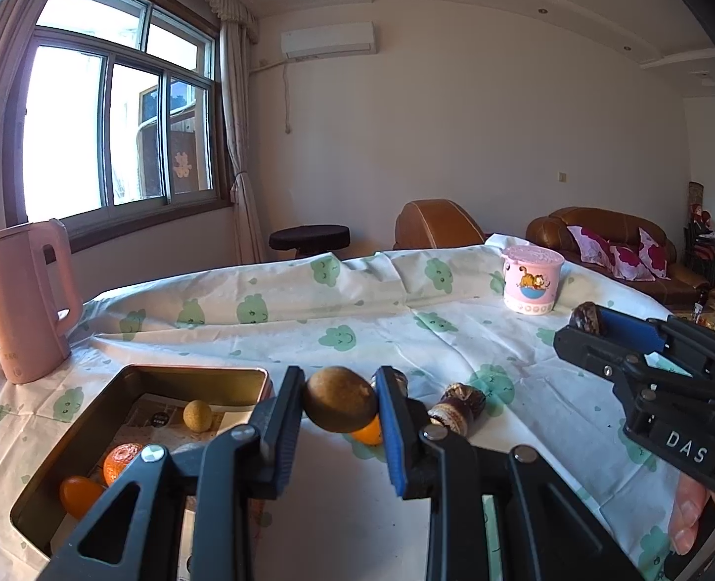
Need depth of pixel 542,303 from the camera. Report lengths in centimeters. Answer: Approx. 38.2 centimeters
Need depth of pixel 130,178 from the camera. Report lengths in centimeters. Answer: Approx. 122.7 centimeters
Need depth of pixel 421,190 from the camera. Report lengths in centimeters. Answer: Approx. 236.2 centimeters
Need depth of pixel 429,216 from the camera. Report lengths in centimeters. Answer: Approx. 140.3 centimeters
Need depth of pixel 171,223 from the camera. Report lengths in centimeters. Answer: Approx. 147.0 centimeters
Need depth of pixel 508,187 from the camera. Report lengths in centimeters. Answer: Approx. 227.6 centimeters
